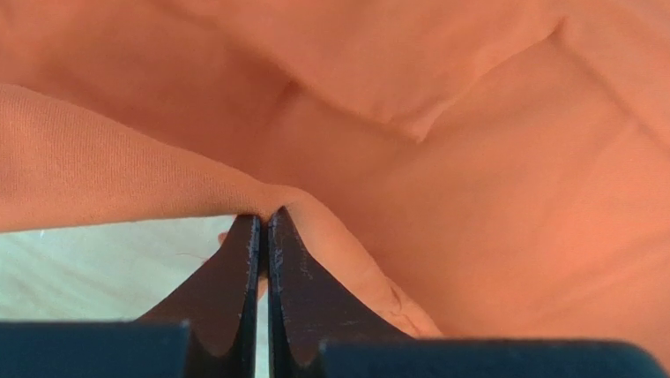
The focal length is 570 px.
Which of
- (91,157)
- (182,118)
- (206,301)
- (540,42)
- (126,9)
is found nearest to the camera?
(206,301)

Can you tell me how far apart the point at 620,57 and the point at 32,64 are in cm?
27.3

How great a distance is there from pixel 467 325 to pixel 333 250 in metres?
0.163

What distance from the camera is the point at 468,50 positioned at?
270mm

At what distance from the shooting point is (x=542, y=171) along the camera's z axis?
0.981 ft

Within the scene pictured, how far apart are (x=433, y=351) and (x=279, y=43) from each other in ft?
0.741

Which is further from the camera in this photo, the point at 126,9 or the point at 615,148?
the point at 615,148

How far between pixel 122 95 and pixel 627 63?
0.240 m

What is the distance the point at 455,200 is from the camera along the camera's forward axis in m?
0.296

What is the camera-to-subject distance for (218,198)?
14.6cm

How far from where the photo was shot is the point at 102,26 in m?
0.234

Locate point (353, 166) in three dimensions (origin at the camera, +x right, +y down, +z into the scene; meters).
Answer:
(0.008, -0.011, 0.280)

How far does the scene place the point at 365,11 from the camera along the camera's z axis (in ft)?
0.832

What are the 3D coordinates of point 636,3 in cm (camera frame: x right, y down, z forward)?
(14.0, -8.8, 27.9)

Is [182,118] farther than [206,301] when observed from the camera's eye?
Yes

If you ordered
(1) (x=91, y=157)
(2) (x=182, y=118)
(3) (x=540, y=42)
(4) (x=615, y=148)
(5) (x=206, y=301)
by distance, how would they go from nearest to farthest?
(5) (x=206, y=301) → (1) (x=91, y=157) → (2) (x=182, y=118) → (3) (x=540, y=42) → (4) (x=615, y=148)

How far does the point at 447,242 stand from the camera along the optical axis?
11.93 inches

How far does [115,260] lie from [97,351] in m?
0.262

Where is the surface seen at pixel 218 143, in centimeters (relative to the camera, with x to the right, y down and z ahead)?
(-5.5, -2.1, 26.3)

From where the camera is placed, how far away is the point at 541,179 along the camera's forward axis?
30.1 centimetres

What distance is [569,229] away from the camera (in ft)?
1.026

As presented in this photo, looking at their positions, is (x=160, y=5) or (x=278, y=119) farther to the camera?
(x=278, y=119)

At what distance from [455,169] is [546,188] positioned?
49 millimetres
